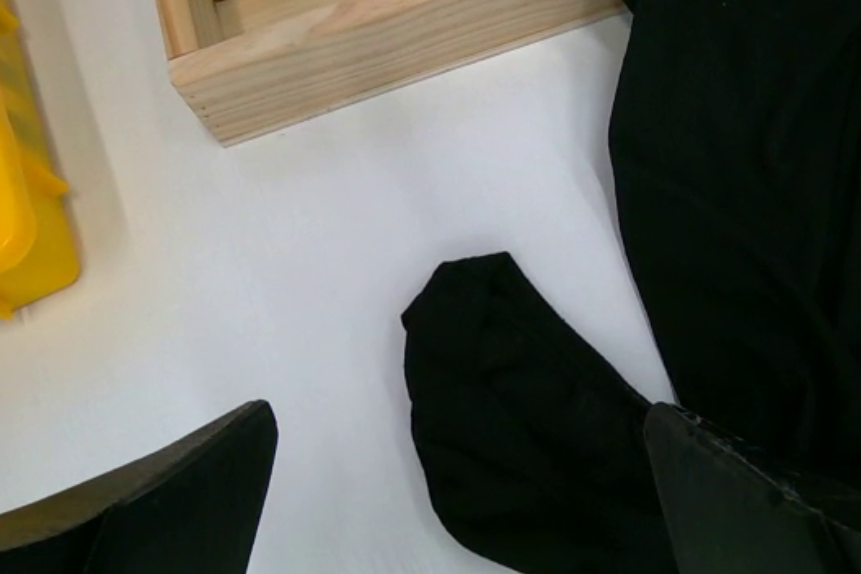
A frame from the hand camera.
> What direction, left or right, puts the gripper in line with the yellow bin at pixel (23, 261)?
left
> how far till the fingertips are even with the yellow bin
0.137m
